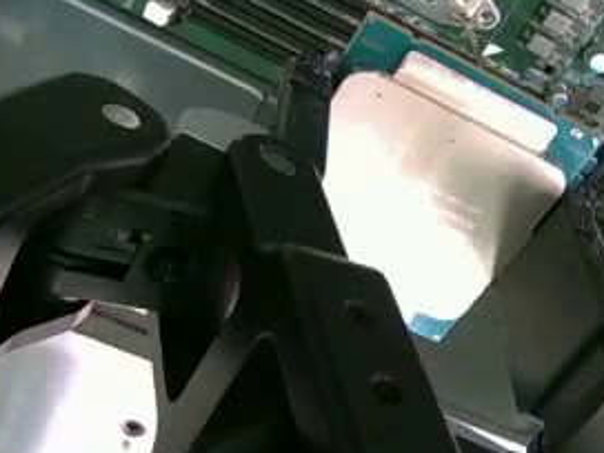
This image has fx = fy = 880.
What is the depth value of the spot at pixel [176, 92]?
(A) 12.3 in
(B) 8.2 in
(A) 12.3 in
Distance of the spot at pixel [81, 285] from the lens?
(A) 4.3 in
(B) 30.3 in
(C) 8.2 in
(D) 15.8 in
(A) 4.3 in
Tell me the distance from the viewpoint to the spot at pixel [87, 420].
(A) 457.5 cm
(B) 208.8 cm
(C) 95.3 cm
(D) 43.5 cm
(D) 43.5 cm
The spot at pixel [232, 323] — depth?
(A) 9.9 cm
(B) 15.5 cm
(A) 9.9 cm
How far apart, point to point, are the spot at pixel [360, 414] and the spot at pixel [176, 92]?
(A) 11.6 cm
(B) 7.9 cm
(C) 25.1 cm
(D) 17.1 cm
(C) 25.1 cm
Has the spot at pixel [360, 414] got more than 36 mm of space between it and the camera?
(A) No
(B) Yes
(B) Yes
